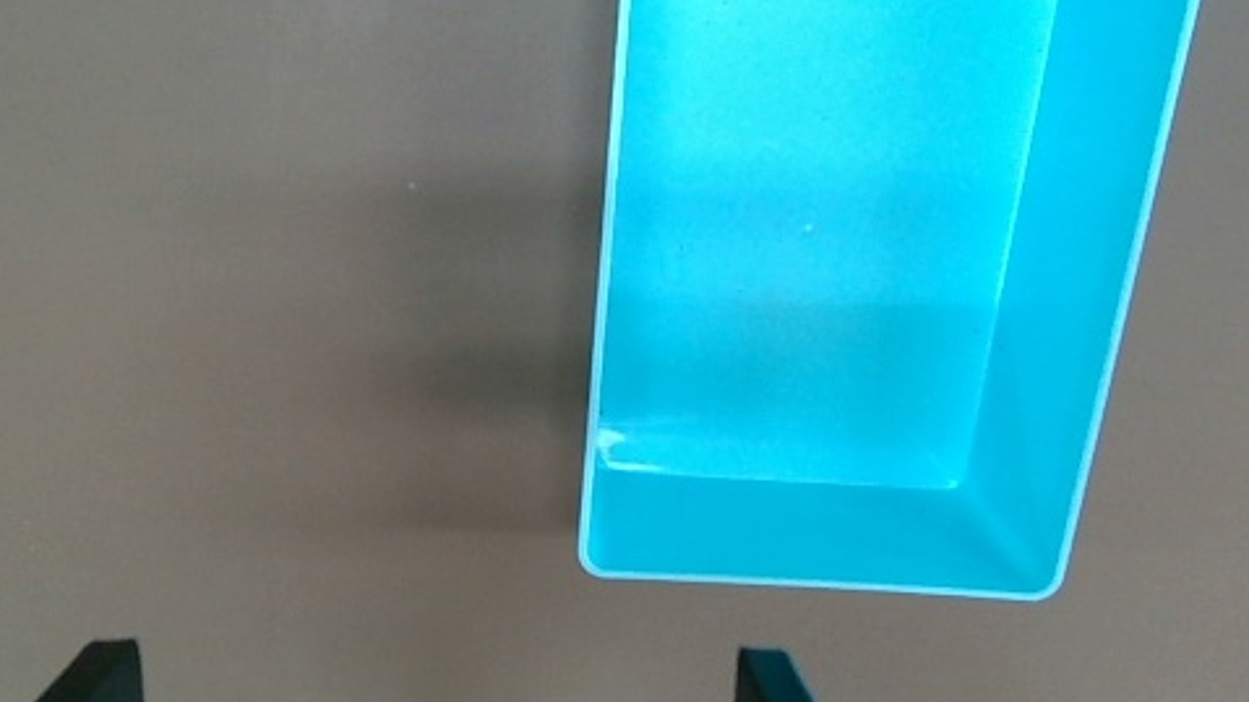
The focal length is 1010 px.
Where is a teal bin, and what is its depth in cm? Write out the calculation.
Position in the image: (1096, 277)
Edge pixels: (604, 225), (1137, 265)
Apparent span = √((1137 - 604)² + (265 - 225)²) = 534 px
Real span ≈ 25.3 cm
Distance = focal length · real span / apparent span = 1010 · 25.3 / 534 = 47.9 cm
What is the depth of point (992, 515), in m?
0.551
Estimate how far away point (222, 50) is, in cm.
53.0
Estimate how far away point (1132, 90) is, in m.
0.448
